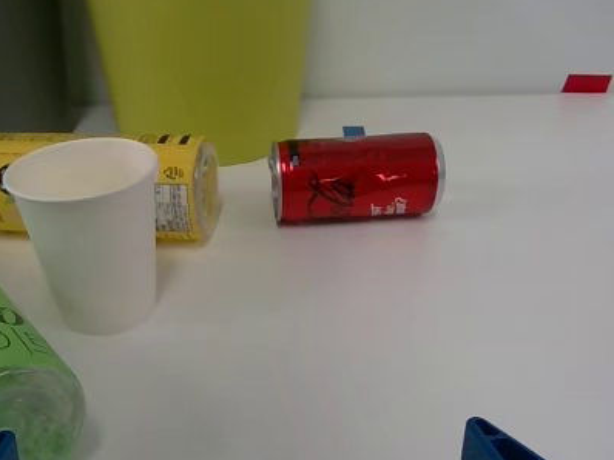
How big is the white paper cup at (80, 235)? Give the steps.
Physical span ≈ 9.8 cm
Edge pixels: (80, 139), (80, 331)
Apparent span = 331 - 139 = 192 px
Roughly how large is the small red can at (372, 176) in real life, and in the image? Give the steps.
Physical span ≈ 10.7 cm
Edge pixels: (273, 182), (445, 172)
Apparent span = sqrt((445 - 273)^2 + (182 - 172)^2) = 172 px
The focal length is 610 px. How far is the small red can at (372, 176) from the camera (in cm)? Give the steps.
Distance = focal length * physical span / apparent span = 610 * 10.7 / 172 = 37.9 cm
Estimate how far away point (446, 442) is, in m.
0.243
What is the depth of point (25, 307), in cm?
33.1
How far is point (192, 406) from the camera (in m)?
0.265
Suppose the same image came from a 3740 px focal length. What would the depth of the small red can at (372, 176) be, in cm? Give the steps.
Distance = focal length * physical span / apparent span = 3740 * 10.7 / 172 = 232.7 cm
